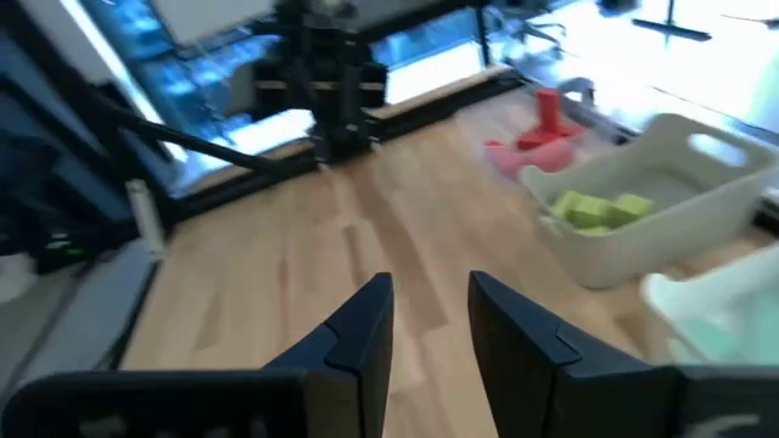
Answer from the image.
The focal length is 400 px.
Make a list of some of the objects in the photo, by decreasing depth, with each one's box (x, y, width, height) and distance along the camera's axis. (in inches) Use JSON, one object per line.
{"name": "red plastic object", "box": [516, 89, 68, 62], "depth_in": 23.4}
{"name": "pink plastic object", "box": [484, 139, 91, 40], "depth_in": 21.1}
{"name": "green cube", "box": [551, 191, 31, 28], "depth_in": 17.5}
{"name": "white plastic bin", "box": [522, 114, 255, 174], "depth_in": 16.9}
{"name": "green cube", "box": [568, 195, 43, 34], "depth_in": 16.9}
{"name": "green cube", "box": [609, 193, 45, 35], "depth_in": 16.3}
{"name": "white plastic bin", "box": [641, 245, 138, 120], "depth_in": 13.0}
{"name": "green cube", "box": [678, 319, 62, 42], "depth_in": 12.4}

